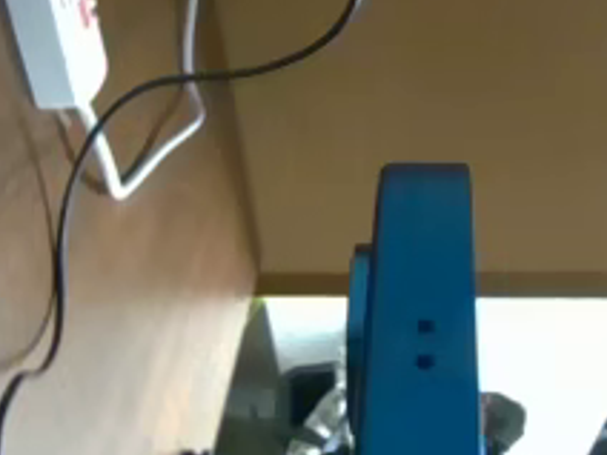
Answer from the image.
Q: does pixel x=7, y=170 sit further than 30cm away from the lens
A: Yes
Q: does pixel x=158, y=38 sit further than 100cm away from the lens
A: No
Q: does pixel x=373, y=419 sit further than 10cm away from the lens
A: No
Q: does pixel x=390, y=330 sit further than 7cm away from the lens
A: Yes
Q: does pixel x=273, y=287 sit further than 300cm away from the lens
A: No
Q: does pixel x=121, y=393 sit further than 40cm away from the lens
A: Yes
